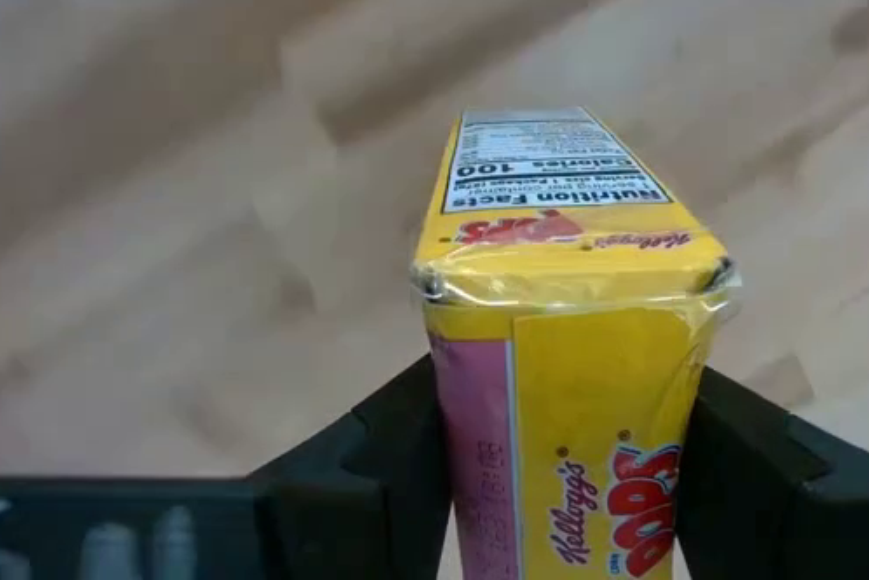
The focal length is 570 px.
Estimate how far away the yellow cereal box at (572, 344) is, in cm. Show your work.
Actual size ~ 3.7 cm
Opposite edges: (431, 344), (707, 344)
Apparent size = 707 - 431 = 276 px
Distance from the camera = focal length * actual size / apparent size = 570 * 3.7 / 276 = 7.6 cm
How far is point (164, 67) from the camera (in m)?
0.204
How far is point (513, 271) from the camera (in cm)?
7.2
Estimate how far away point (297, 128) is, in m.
0.217
